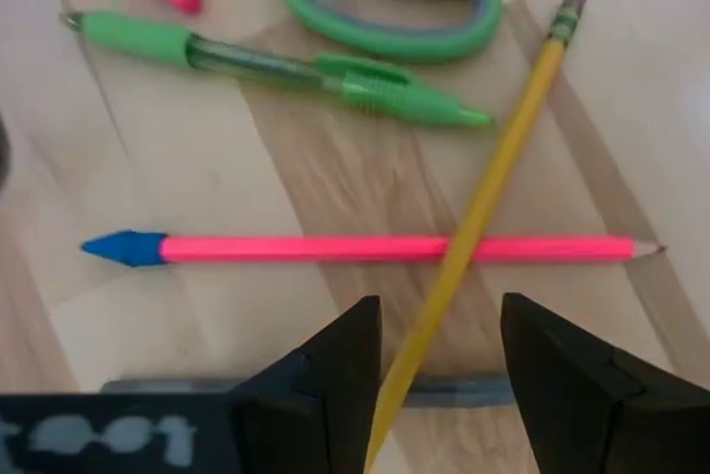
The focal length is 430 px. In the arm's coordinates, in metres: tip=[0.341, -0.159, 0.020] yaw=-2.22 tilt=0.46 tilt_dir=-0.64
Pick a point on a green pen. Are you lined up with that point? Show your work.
Green pen: at (371, 84)
Where the gripper would land: (441, 312)
Error right in the image ≈ -0.021 m
Error up in the image ≈ 0.069 m
Image right, in the arm's axes = (cos(yaw), sin(yaw)) = (cos(-2.22), sin(-2.22)) = (-0.605, -0.797)
Image up, in the arm's axes = (-sin(yaw), cos(yaw)) = (0.797, -0.605)
Move = error right · image right + error up · image up = -0.021 · (-0.605, -0.797) + 0.069 · (0.797, -0.605) = (0.068, -0.025) m
New position = tip + move = (0.341, -0.159) + (0.068, -0.025) = (0.409, -0.184) m
Distance to move = √(0.068² + (-0.025)²) = 0.072 m
Lined up (within 0.02 m)? 0.072 ≥ 0.02, so no
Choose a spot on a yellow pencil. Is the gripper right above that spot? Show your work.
Yellow pencil: at (481, 206)
Where the gripper would land: (441, 312)
Error right in the image ≈ 0.013 m
Error up in the image ≈ 0.032 m
Image right, in the arm's axes = (cos(yaw), sin(yaw)) = (cos(-2.22), sin(-2.22)) = (-0.605, -0.797)
Image up, in the arm's axes = (-sin(yaw), cos(yaw)) = (0.797, -0.605)
Move = error right · image right + error up · image up = 0.013 · (-0.605, -0.797) + 0.032 · (0.797, -0.605) = (0.018, -0.030) m
New position = tip + move = (0.341, -0.159) + (0.018, -0.030) = (0.359, -0.189) m
Distance to move = √(0.018² + (-0.030)²) = 0.035 m
Lined up (within 0.02 m)? 0.035 ≥ 0.02, so no
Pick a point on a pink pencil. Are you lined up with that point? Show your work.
Pink pencil: at (137, 249)
Where the gripper would land: (441, 312)
Error right in the image ≈ -0.093 m
Error up in the image ≈ 0.018 m
Image right, in the arm's axes = (cos(yaw), sin(yaw)) = (cos(-2.22), sin(-2.22)) = (-0.605, -0.797)
Image up, in the arm's axes = (-sin(yaw), cos(yaw)) = (0.797, -0.605)
Move = error right · image right + error up · image up = -0.093 · (-0.605, -0.797) + 0.018 · (0.797, -0.605) = (0.071, 0.063) m
New position = tip + move = (0.341, -0.159) + (0.071, 0.063) = (0.412, -0.096) m
Distance to move = √(0.071² + 0.063²) = 0.095 m
Lined up (within 0.02 m)? 0.095 ≥ 0.02, so no
